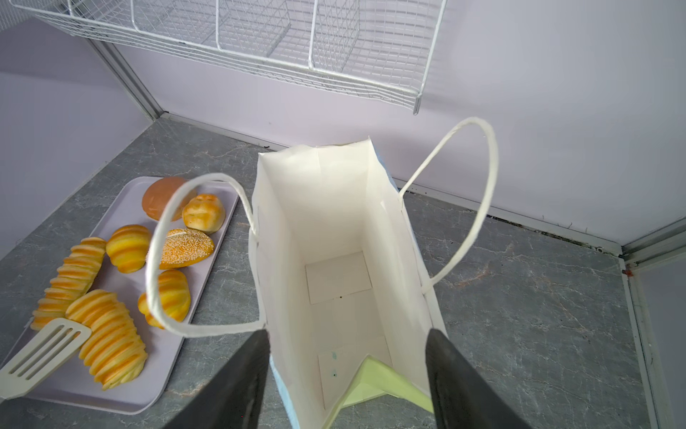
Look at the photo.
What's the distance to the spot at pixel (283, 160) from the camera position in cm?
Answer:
Around 25.1 cm.
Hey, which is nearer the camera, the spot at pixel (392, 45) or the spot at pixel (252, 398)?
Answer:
The spot at pixel (252, 398).
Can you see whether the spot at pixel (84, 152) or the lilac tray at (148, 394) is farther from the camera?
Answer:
The spot at pixel (84, 152).
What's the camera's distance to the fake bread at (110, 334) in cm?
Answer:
Around 36.1 cm.
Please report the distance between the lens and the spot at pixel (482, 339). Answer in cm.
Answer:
Around 37.7 cm.
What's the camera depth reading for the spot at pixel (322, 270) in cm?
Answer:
Around 42.5 cm.
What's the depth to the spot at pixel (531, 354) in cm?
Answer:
Around 36.5 cm.
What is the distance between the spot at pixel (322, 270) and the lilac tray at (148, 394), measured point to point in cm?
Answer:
Around 30.0 cm.
